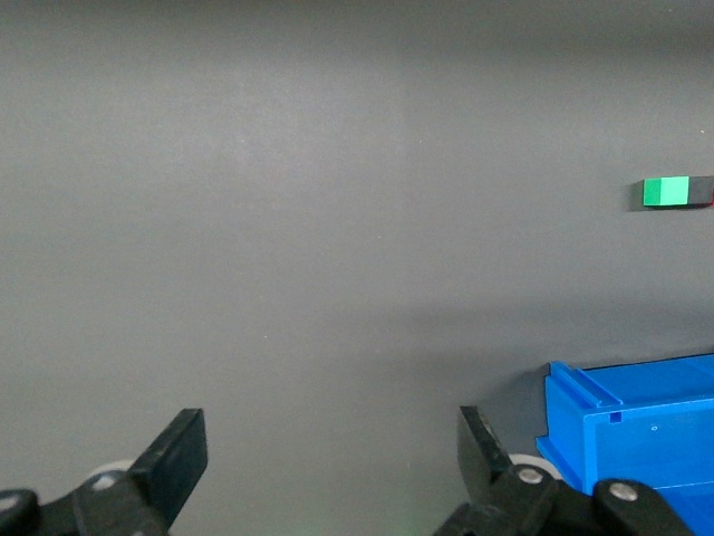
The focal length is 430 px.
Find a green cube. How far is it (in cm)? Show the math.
Location: (663, 190)
Edge pixels: (666, 178), (666, 206)
Span in the image = 206 - 178 = 28 px
Actual span ≈ 3.5 cm
Distance from the camera = focal length · actual span / span in the image = 430 · 3.5 / 28 = 53.8 cm
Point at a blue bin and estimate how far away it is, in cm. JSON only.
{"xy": [667, 441], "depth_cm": 64.0}
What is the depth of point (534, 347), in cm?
61.5
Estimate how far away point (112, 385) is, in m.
0.621
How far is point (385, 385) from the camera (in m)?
0.624
